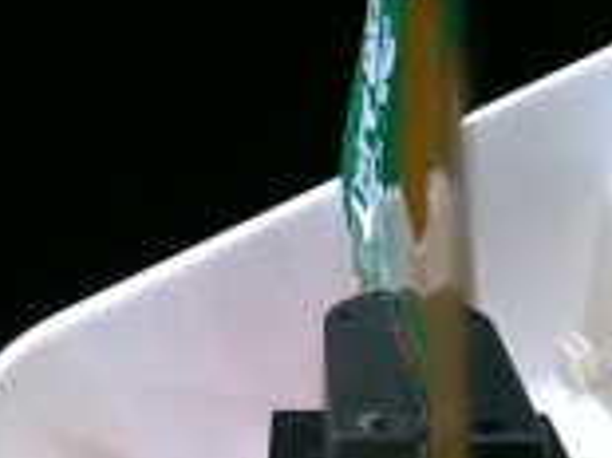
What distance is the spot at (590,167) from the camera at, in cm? roughly 22.5 centimetres
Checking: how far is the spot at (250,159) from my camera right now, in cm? roughly 91.6 centimetres
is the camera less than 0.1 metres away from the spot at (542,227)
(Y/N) N
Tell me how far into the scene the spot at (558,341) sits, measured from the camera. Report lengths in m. roughly 0.248 metres
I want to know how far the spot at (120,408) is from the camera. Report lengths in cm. roughly 20.2 centimetres
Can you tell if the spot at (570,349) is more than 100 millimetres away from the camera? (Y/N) Y
